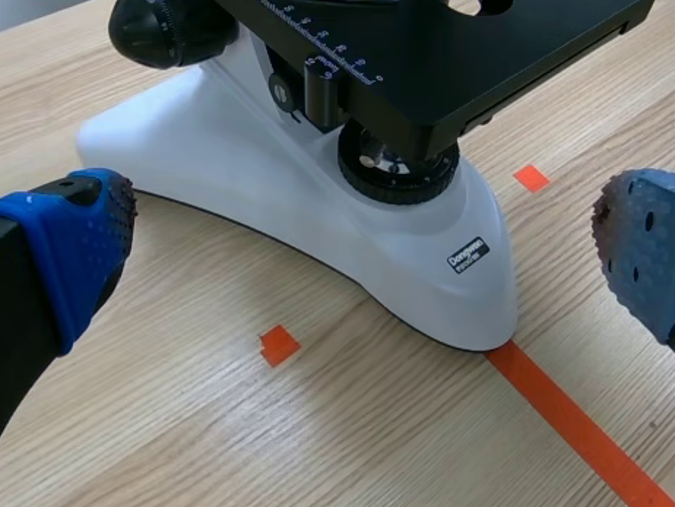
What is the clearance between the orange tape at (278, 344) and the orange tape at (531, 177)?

about 195 millimeters

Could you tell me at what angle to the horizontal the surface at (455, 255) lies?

about 18 deg

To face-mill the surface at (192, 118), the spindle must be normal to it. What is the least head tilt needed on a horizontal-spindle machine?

about 73 deg

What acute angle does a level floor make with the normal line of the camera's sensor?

about 57 deg

